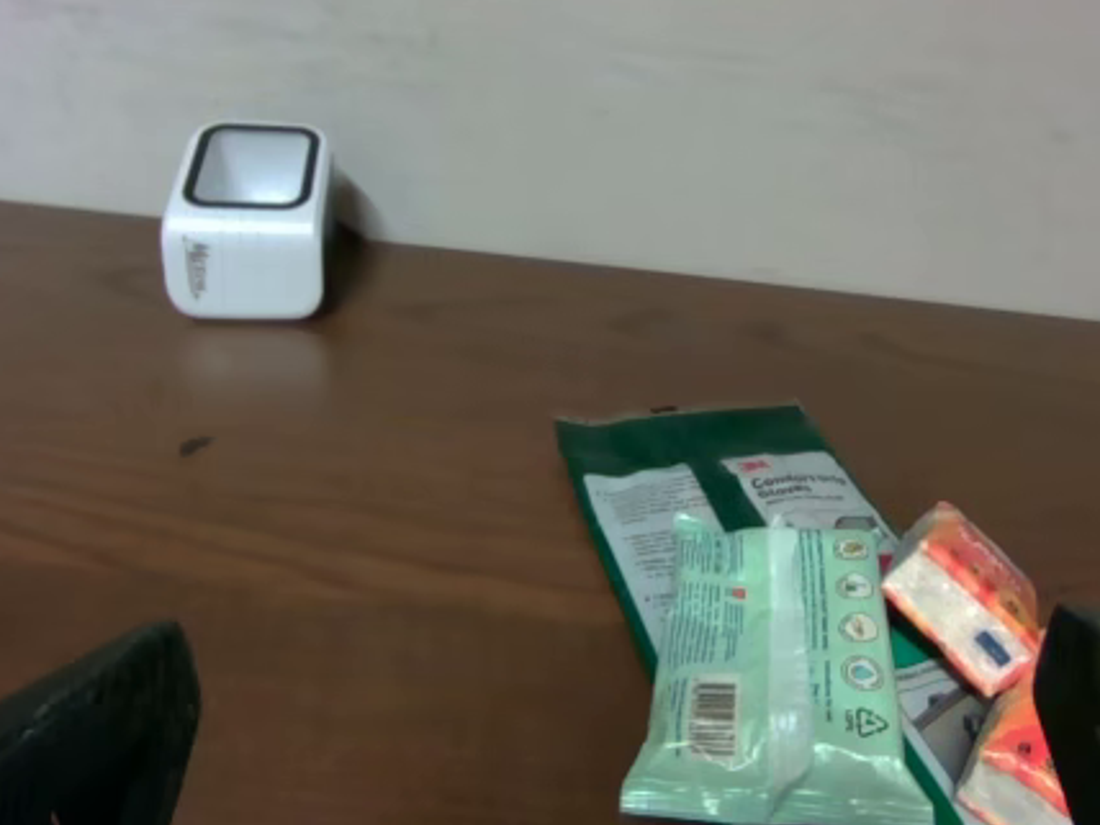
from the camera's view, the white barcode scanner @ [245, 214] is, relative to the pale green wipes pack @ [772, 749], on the left.
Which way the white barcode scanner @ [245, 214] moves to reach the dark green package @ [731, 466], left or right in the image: right.
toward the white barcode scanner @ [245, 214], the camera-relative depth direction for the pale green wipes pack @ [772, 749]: farther
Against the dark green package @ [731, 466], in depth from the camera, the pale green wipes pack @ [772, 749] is closer.
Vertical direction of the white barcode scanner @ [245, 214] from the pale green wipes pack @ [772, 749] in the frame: up
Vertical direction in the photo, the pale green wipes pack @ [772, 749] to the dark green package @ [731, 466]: up.
